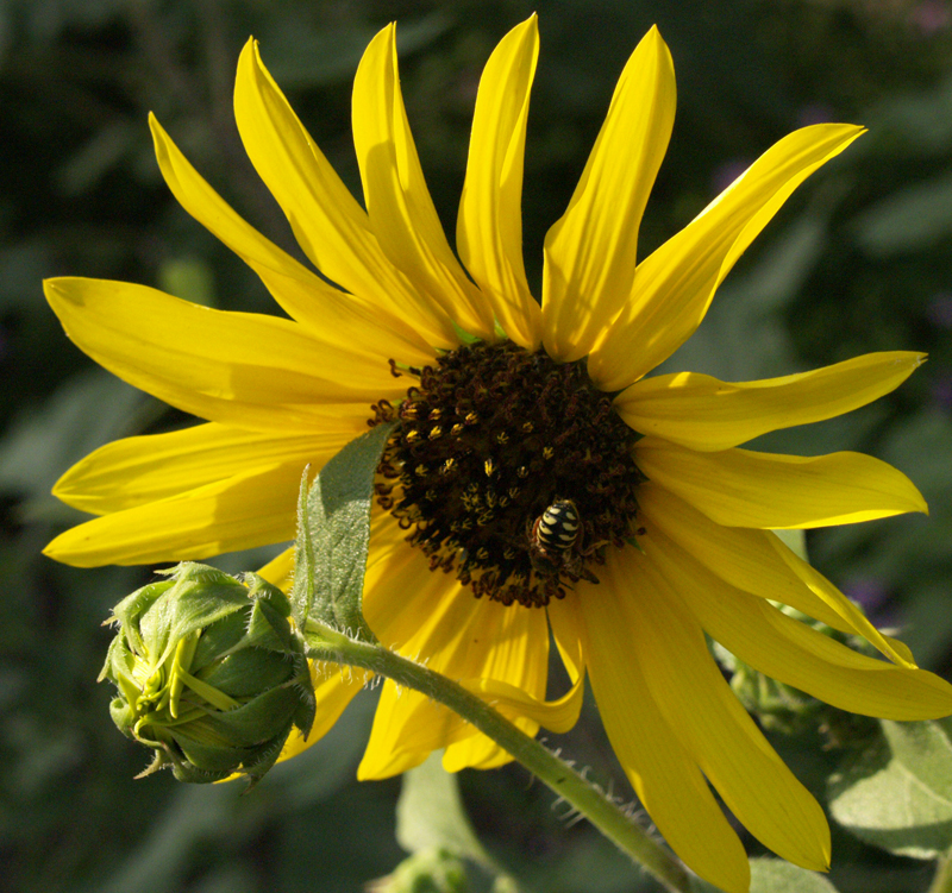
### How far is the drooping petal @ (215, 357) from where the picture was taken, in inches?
~7.3 inches.

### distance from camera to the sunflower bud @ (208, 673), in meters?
~0.155 meters.

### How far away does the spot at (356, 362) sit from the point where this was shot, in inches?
~7.6 inches.

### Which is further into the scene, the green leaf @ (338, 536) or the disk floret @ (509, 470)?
The disk floret.

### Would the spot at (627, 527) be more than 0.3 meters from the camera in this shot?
No.

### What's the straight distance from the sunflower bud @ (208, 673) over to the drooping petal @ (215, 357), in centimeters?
~4.4 centimeters.

